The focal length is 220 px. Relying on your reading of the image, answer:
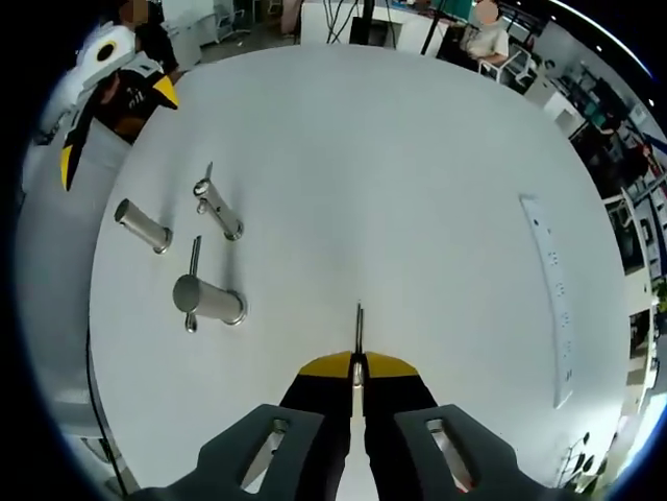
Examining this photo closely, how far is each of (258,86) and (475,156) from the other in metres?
0.327

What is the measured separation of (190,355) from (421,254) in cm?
21.0

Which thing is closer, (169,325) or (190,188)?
(169,325)

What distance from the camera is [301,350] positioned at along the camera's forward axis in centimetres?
14.6

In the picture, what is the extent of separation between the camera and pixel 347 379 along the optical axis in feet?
0.264

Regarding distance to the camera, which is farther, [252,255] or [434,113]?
[434,113]

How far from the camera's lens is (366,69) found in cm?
28.1

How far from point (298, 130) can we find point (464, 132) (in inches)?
8.94

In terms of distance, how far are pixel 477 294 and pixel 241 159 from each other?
263 millimetres

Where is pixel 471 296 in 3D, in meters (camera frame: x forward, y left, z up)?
(0.171, -0.110, -0.036)

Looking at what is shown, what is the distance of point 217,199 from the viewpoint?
12.2cm

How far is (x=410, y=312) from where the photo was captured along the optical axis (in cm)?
16.2

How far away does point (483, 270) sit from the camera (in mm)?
181

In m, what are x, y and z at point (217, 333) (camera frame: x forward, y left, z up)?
(0.142, 0.099, -0.059)

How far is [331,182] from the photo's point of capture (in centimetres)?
19.2

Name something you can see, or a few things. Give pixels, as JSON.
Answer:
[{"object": "thin wire cotter pin", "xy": [360, 329]}]

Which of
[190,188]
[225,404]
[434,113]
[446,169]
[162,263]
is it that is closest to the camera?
[225,404]

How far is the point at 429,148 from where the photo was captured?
0.731 ft
